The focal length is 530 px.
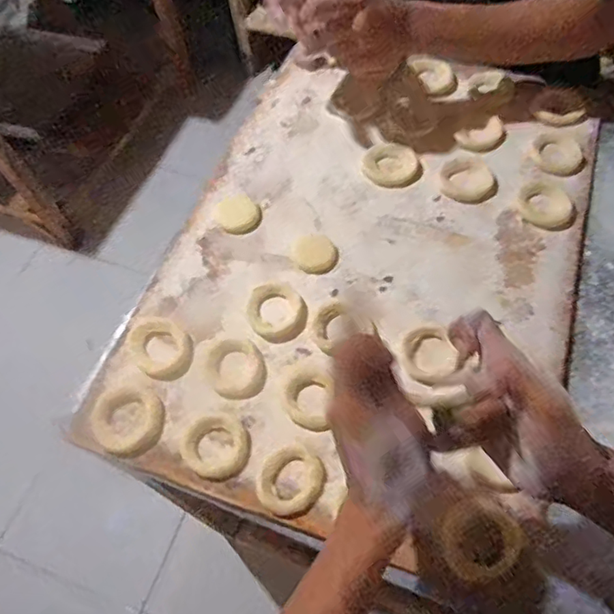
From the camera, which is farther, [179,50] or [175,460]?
[179,50]

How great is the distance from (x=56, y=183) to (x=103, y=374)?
4.698 feet

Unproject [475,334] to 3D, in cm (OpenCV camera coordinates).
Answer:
(10.9, 1.8, 34.3)

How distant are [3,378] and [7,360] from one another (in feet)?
0.253

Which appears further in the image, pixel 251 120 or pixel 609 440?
pixel 251 120

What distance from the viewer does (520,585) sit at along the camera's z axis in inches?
17.03

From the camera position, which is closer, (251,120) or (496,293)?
(496,293)

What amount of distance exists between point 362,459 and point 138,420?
0.249 meters

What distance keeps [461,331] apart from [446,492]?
0.183m

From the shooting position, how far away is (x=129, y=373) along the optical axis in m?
0.525

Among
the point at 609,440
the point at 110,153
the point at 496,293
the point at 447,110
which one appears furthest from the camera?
the point at 110,153

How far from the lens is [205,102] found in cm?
206.2

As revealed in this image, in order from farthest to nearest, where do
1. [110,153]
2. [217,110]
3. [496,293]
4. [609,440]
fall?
[217,110], [110,153], [496,293], [609,440]

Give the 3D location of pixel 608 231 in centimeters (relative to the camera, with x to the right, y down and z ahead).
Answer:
(33.9, -8.5, 59.2)

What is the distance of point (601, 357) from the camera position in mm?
525

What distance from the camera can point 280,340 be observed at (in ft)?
1.763

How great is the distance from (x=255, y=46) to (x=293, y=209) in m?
1.687

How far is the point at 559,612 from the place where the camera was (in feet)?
1.390

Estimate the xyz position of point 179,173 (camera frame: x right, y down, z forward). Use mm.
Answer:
(-474, -496, 1976)

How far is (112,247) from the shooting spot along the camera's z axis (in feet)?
6.070

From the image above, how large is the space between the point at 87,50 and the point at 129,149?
0.353 m

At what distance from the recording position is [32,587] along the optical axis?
4.470 feet

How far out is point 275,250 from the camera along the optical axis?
1.933ft
